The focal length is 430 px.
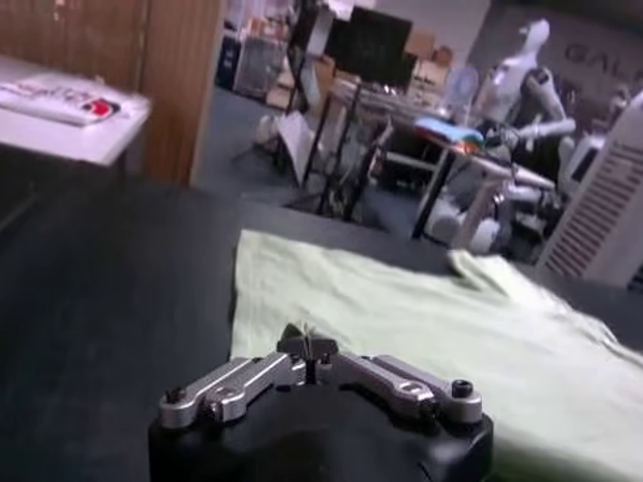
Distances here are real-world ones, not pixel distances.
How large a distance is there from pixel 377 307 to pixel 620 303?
1.793 ft

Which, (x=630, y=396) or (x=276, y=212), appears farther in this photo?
(x=276, y=212)

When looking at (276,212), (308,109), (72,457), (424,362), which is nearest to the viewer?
(72,457)

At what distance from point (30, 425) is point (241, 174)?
9.830 ft

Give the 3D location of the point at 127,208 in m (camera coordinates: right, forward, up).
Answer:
(-0.241, 0.516, 0.040)

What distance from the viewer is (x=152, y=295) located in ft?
1.28

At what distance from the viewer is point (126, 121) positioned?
85.0 centimetres

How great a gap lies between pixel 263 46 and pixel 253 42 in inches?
5.94

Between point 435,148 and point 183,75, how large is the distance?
11.343 ft

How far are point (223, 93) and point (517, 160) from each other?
13.506 feet

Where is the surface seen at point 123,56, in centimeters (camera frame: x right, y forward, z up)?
(-56.6, 118.2, 52.5)

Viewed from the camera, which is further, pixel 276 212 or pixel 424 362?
pixel 276 212

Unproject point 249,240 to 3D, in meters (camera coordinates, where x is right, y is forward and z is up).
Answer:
(-0.092, 0.537, 0.001)

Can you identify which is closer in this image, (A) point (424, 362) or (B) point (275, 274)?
(A) point (424, 362)

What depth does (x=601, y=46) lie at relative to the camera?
6.04 meters

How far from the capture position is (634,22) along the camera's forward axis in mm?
5832

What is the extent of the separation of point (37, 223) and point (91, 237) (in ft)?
0.19

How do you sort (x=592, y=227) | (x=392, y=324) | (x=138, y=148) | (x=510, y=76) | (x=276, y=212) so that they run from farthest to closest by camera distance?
(x=510, y=76)
(x=592, y=227)
(x=138, y=148)
(x=276, y=212)
(x=392, y=324)

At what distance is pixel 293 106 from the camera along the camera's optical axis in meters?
4.07

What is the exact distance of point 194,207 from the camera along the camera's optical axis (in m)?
0.58

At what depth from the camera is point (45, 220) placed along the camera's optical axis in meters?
0.44

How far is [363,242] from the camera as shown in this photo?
659 mm

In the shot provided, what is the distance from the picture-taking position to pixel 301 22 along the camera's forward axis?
2940mm
